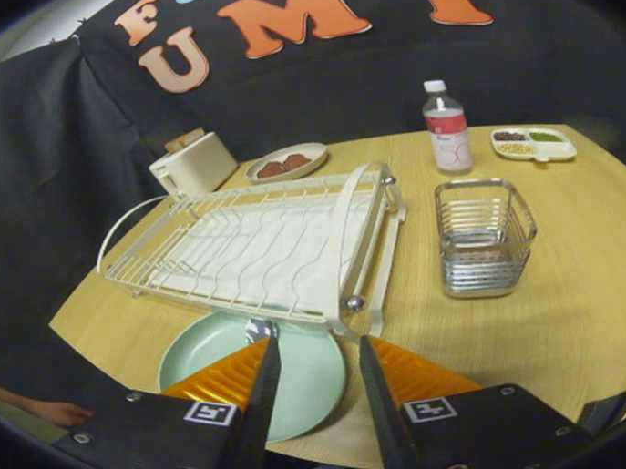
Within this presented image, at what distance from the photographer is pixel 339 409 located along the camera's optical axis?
0.726ft

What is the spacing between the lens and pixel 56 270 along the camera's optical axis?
754mm

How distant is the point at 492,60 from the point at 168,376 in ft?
2.767

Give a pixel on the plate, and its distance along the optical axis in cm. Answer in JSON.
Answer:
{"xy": [301, 373], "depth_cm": 25.9}

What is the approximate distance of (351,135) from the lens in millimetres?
702

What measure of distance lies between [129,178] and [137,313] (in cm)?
75.7

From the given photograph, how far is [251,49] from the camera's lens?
0.595 meters

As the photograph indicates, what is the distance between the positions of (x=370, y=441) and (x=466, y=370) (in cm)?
10.9

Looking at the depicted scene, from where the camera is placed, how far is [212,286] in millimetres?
437

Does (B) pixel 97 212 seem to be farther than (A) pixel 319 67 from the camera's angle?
Yes

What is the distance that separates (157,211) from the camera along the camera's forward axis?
0.816 metres

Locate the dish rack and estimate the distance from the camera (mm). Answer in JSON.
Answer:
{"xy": [254, 251], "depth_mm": 464}

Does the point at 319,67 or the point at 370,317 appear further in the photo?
the point at 319,67

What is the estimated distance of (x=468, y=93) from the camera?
20.68 inches

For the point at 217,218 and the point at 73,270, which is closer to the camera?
the point at 217,218

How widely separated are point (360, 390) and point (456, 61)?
27.25 inches

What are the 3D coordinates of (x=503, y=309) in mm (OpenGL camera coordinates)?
(184, -81, -238)

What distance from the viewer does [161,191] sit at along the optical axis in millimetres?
1046

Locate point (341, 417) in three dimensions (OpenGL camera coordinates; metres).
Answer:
(0.025, -0.183, -0.214)
